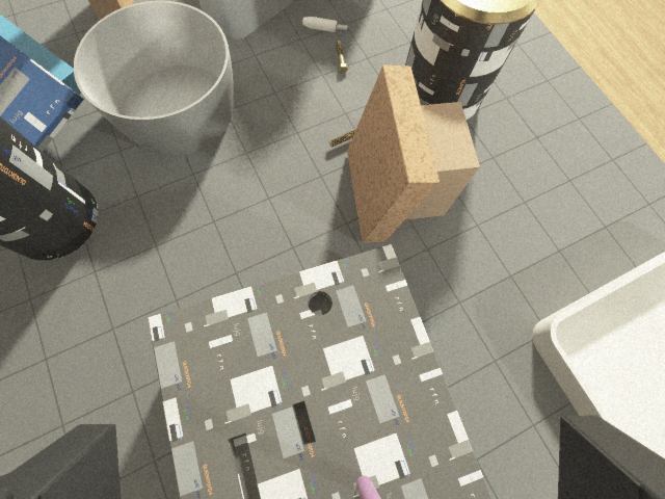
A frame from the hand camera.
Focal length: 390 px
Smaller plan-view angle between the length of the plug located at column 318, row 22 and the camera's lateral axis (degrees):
11
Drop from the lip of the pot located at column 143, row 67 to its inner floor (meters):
0.055
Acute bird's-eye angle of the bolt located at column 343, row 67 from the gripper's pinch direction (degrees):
82
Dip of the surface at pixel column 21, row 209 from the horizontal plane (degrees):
90
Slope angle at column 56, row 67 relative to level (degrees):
0
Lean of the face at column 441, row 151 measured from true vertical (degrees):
90
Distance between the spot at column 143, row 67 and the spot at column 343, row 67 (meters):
0.176
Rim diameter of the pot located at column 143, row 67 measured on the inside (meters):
0.107
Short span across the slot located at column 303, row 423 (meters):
0.007
